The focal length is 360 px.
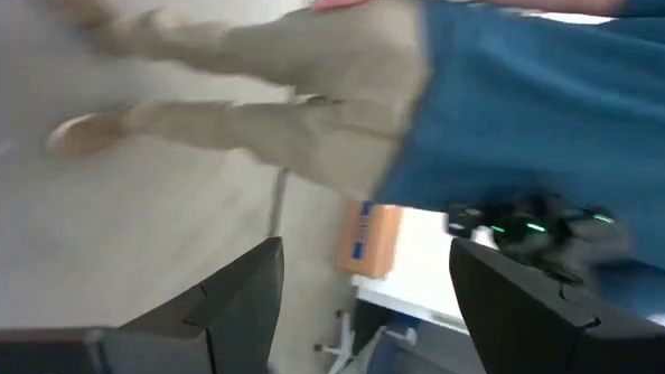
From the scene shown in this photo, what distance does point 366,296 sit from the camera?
9.033 feet

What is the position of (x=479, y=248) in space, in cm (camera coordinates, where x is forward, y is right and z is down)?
(9.7, 4.0, 1.6)

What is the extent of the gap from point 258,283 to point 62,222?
3.429ft

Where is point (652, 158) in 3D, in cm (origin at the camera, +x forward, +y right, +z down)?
(40.4, 36.3, -3.2)

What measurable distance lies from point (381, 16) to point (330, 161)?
23.9 centimetres

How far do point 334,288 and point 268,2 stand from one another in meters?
1.734

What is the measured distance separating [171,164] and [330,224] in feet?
3.963

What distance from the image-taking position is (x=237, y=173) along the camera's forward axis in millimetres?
1409

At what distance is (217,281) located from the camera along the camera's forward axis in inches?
2.99

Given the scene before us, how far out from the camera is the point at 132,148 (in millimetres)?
1017

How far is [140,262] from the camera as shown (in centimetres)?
111.1

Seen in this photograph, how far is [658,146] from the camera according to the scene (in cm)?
40.1

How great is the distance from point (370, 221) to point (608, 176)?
193.1 centimetres

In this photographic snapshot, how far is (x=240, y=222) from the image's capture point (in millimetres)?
1477

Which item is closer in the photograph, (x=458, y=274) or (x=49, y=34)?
(x=458, y=274)

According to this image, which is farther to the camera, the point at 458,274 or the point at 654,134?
the point at 654,134

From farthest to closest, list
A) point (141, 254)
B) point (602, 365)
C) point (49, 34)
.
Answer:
point (141, 254), point (49, 34), point (602, 365)

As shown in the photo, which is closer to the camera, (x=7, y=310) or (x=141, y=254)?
(x=7, y=310)

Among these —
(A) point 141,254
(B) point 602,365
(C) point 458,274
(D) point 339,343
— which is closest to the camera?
(B) point 602,365

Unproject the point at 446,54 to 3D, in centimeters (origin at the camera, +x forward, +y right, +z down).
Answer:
(47.5, 15.0, -17.4)

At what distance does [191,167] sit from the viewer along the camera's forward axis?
3.984ft

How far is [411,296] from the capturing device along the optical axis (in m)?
2.636

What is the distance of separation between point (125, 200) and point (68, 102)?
0.299m
